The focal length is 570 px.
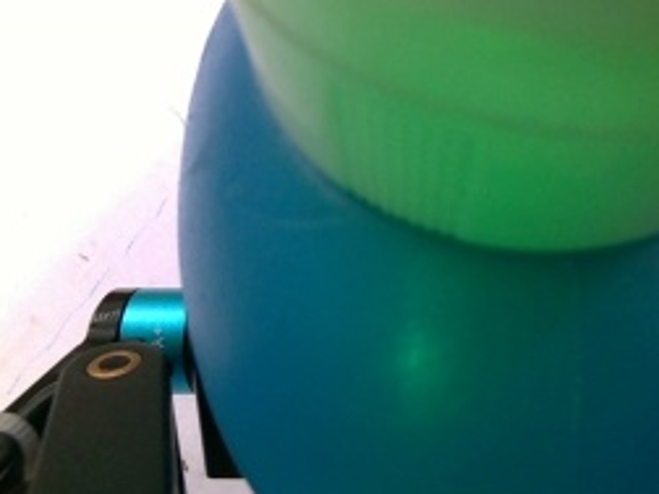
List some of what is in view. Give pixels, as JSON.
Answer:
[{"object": "pale cap", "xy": [568, 69]}]

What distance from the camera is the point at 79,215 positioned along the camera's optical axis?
0.786 ft

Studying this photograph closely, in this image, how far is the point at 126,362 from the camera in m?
0.08

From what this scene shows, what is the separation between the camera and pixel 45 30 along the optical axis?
28.7 centimetres

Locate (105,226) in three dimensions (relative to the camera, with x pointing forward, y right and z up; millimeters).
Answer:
(236, -89, 8)

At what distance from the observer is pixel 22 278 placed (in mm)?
229

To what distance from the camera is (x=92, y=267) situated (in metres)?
0.23

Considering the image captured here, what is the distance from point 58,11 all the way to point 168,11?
0.06 metres

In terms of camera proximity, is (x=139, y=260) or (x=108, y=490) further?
(x=139, y=260)

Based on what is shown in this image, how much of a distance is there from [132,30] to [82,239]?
11.2 centimetres

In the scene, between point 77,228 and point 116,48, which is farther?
point 116,48

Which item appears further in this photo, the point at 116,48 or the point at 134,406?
the point at 116,48

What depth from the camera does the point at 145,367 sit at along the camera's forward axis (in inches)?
2.91

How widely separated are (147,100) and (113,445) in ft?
0.74

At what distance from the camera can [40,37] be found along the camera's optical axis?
285 mm

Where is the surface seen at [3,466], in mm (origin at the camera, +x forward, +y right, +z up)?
(68, -37, -25)

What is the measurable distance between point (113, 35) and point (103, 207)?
0.10 metres

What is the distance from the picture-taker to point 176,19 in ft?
0.93
